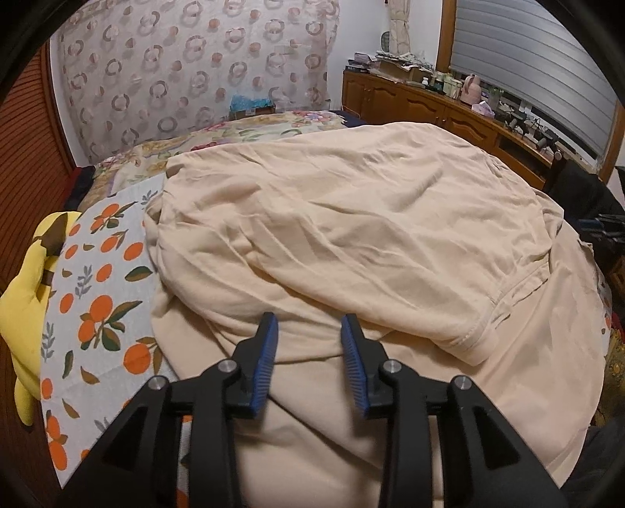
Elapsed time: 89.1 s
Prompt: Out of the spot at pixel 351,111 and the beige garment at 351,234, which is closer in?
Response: The beige garment at 351,234

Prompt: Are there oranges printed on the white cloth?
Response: Yes, the white cloth has oranges printed on it.

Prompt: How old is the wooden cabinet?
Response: Can't tell from the photo.

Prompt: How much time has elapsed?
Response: 89.1 seconds have elapsed.

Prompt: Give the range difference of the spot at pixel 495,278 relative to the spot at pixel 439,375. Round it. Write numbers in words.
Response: Four centimetres

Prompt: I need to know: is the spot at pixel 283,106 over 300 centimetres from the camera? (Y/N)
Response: N

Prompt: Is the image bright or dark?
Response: Bright and evenly lit.

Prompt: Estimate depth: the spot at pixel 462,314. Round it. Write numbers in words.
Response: Twelve centimetres

